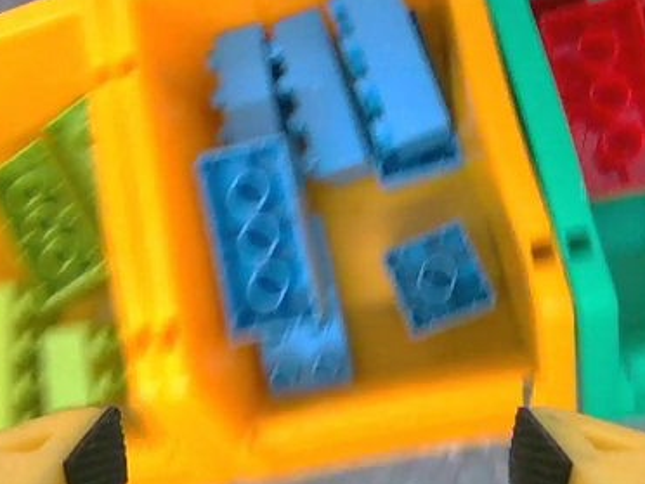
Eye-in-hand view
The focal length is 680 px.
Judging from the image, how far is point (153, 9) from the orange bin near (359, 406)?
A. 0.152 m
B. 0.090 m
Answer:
A.
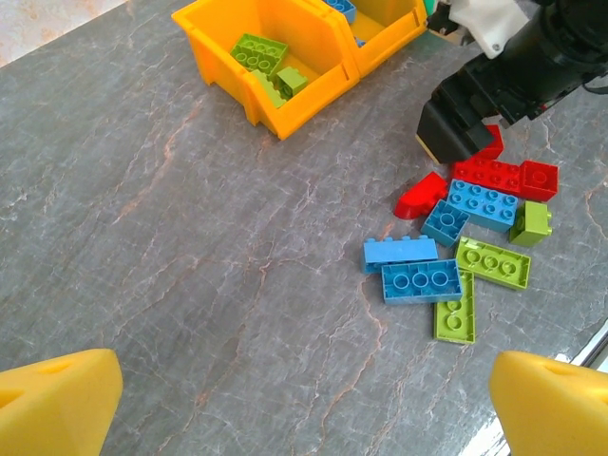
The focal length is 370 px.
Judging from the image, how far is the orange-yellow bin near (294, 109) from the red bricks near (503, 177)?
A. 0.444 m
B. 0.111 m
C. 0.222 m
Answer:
C.
